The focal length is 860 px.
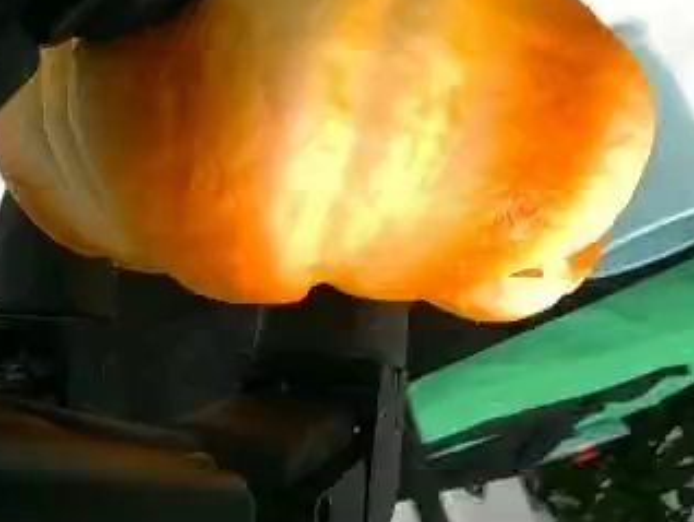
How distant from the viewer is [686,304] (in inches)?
33.41

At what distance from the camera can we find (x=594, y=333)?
821mm

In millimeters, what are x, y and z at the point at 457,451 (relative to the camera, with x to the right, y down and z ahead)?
(146, 256, 1171)

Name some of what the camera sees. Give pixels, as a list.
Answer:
- bread [328,108]

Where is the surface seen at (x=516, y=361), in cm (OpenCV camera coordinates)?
(15.1, 9.1, 79.1)

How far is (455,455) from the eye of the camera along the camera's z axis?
1180 millimetres

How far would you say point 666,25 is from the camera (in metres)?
0.417

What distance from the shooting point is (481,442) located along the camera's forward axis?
3.958 ft

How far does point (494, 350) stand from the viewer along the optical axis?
0.783 meters

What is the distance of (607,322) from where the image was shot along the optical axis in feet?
2.712

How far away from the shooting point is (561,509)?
4344 mm
